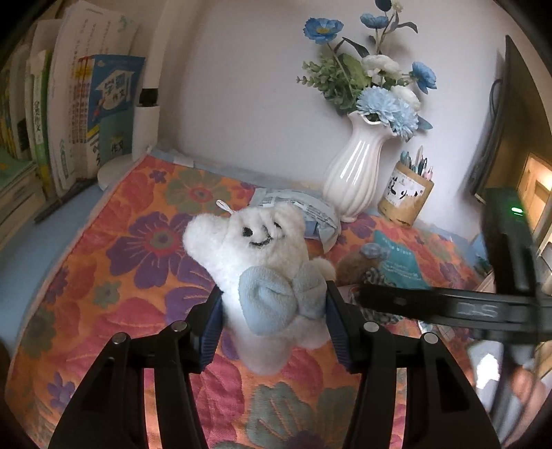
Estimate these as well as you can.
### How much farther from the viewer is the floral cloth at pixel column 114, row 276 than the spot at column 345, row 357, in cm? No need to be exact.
8 cm.

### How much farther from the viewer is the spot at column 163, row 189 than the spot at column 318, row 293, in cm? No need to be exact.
16 cm.

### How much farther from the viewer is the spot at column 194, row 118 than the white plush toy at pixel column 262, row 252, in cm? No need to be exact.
25 cm.

